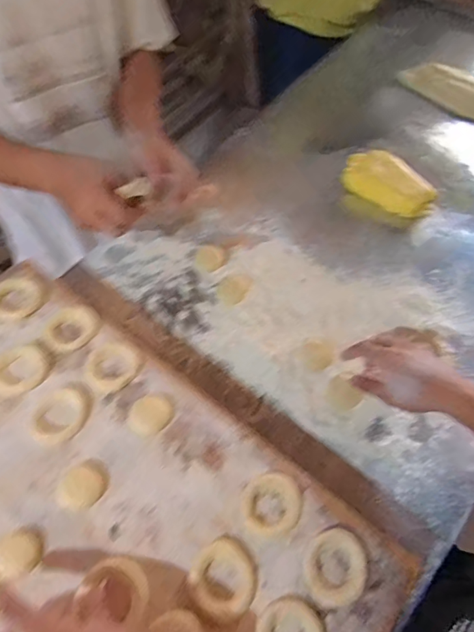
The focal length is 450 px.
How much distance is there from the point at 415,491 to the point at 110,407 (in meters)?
0.377

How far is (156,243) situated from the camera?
0.731 metres

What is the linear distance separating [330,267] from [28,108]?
506 millimetres

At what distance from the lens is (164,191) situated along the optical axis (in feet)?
2.067

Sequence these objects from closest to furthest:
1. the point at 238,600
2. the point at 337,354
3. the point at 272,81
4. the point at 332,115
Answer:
the point at 238,600
the point at 337,354
the point at 332,115
the point at 272,81

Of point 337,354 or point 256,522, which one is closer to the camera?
point 256,522

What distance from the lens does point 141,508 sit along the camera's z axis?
478 mm

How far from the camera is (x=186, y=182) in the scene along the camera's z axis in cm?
63.2

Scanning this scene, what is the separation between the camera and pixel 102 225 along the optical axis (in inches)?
23.91

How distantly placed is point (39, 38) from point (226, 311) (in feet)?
1.537

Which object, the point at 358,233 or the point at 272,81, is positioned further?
the point at 272,81

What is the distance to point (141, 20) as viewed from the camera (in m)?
0.732

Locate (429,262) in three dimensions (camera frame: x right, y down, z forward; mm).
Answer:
(306, -85, 714)

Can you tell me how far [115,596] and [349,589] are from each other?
223 mm

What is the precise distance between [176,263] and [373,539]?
46.7 centimetres

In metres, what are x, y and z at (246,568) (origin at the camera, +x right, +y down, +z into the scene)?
(0.010, 0.250, 0.446)

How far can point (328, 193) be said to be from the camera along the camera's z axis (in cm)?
79.6

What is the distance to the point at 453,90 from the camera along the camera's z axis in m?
0.893

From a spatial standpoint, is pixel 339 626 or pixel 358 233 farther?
pixel 358 233

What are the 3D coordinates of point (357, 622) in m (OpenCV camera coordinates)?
(0.114, 0.291, 0.428)

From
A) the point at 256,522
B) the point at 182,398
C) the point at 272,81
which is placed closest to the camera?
the point at 256,522

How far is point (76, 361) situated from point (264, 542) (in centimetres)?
30.0

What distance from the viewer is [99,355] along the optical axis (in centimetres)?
55.5
